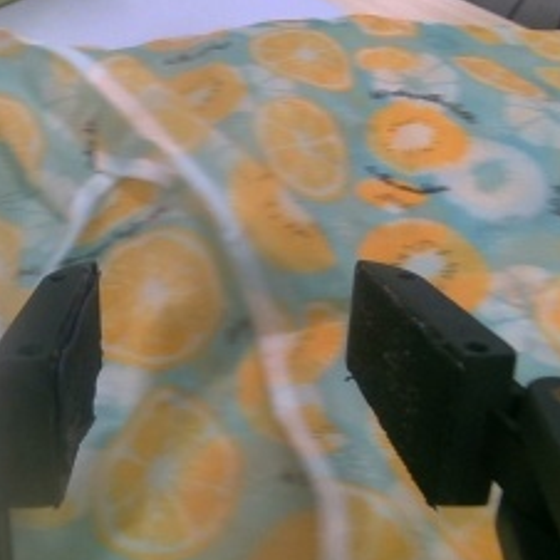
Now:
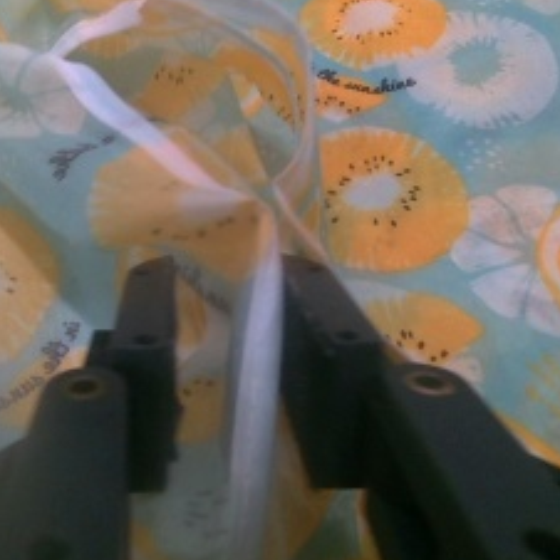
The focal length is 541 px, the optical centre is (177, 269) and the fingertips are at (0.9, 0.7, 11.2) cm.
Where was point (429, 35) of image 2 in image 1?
[456, 154]
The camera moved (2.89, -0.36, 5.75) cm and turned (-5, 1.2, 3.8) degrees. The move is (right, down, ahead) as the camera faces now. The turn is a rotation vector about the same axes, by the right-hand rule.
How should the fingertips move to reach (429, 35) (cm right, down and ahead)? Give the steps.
Same point in image 1: (456, 154)
Lens distortion: small
Corrected for the turn = (456, 154) rotated by (5, -1.2, -3.8) degrees = (438, 87)
Shift in y = 87 - 35 = 52 px
Pixels from centre = 87 - 269 = -182 px
Depth = (focal length × move down - pixels from centre × move ahead) / shift = (541 × (-0.36) - (-182) × 5.75) / 52 = (-194.76 - (-1046.5)) / 52 = 851.74 / 52 = 16.4 cm
Right of the camera = (x - centre x) × depth / focal length = (429 - 177) × 16.4 / 541 = 7.6 cm
Down from the camera = (y - centre y) × depth / focal length = (35 - 269) × 16.4 / 541 = -7.1 cm
Offset = (right, down, depth) - fingertips = (7.6, -7.1, 16.4) - (0.9, 0.7, 11.2) = (6.7, -7.8, 5.2) cm
Would closing now pinch that exact spot? no
